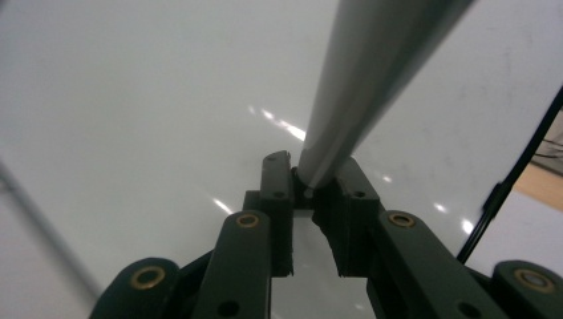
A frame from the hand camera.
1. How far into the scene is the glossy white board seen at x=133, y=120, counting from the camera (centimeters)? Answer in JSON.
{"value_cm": 19.5}
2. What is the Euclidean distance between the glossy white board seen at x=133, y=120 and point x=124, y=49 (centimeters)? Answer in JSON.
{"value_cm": 5.0}
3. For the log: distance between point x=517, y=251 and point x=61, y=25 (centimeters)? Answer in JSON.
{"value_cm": 40.9}
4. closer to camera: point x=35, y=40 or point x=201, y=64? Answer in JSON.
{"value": "point x=201, y=64"}
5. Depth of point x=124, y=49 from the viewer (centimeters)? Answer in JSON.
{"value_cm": 19.8}
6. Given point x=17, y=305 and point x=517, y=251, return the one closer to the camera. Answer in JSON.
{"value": "point x=17, y=305"}
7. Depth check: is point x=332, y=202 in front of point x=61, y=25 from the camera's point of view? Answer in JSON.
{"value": true}
